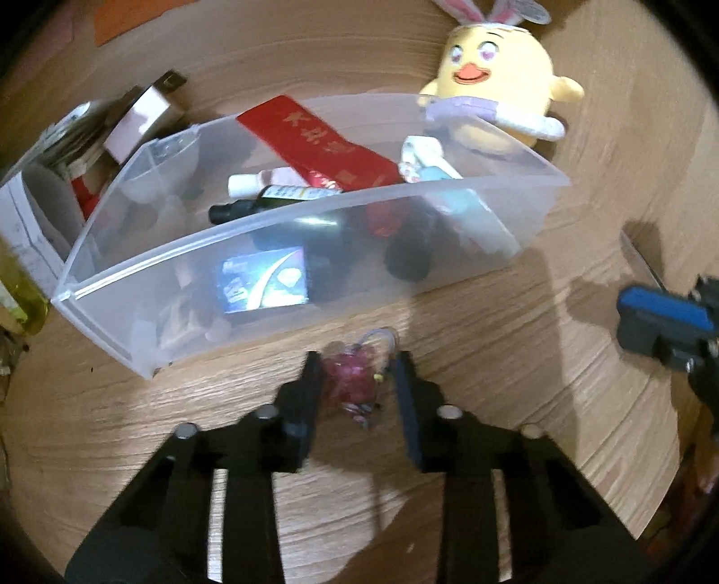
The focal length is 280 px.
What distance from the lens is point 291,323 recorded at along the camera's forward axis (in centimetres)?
13.7

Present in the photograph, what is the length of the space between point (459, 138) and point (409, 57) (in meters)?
0.196

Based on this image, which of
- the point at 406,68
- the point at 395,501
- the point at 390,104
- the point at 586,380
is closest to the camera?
the point at 395,501

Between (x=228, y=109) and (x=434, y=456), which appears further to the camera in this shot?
(x=228, y=109)

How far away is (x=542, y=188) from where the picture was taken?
113 millimetres

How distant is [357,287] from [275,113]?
0.140 meters

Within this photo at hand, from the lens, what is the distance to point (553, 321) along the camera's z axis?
144 millimetres

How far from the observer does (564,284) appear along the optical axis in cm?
16.3

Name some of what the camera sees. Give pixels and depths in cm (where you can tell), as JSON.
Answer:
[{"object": "clear wrapper", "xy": [353, 382]}, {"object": "clear plastic bin", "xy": [310, 265]}, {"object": "red envelope", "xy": [314, 143], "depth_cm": 16.8}]

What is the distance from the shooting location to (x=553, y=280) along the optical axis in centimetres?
16.5

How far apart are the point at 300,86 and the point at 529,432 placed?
36.4 centimetres

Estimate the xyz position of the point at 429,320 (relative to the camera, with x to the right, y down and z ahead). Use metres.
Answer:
(0.038, 0.016, 0.147)

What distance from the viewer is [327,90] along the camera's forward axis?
27.3cm

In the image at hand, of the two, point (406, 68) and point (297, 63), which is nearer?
point (297, 63)

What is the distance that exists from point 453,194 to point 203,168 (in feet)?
0.658

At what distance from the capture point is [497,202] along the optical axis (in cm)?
11.2

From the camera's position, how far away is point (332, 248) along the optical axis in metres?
0.103

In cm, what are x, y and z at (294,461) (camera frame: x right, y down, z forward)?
(-1.8, 4.8, 6.5)
